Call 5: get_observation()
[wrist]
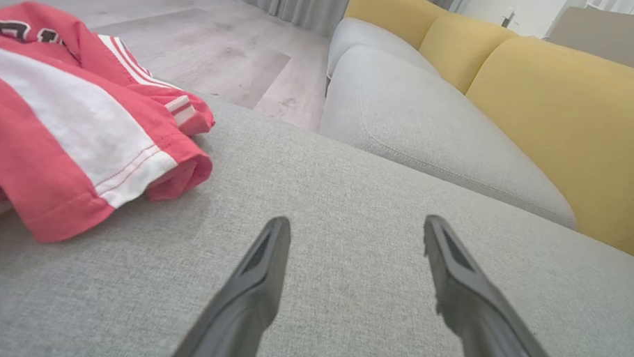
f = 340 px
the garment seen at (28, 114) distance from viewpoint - 0.185m.
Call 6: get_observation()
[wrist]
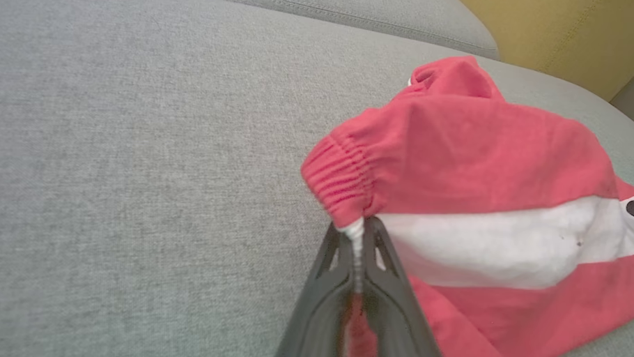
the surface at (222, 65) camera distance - 0.224m.
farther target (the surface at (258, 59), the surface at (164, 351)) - The surface at (258, 59).
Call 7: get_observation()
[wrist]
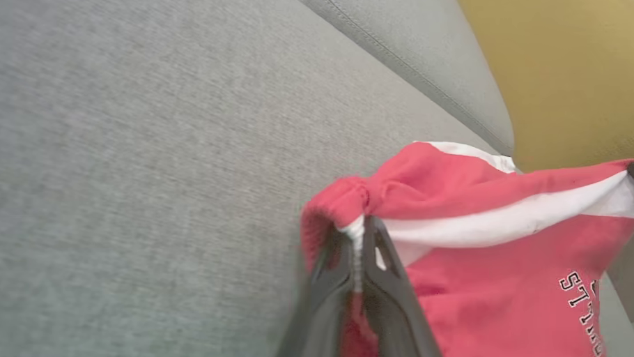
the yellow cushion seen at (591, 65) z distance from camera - 0.639m.
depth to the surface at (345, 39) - 0.284m.
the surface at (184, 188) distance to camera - 0.120m.
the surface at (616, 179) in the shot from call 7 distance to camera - 0.225m.
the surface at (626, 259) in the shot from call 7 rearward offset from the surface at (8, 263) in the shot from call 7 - 0.602m.
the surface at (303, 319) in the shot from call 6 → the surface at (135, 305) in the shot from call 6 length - 0.077m.
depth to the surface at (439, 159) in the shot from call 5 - 0.633m.
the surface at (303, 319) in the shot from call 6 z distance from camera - 0.067m.
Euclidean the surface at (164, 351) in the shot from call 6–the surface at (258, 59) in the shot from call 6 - 0.190m.
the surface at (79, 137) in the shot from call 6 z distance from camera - 0.157m.
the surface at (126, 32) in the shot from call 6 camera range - 0.226m.
